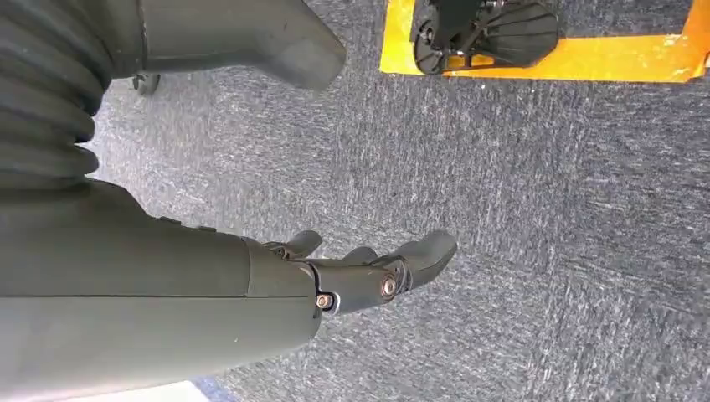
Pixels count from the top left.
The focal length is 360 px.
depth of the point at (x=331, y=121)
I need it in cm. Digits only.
89.8

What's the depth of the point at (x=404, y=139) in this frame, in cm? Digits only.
77.8

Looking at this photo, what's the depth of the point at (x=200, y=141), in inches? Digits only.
50.4

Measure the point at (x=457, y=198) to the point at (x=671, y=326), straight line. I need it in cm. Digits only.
37.7

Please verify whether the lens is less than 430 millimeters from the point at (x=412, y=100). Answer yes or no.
No.

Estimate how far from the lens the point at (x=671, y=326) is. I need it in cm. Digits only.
53.2

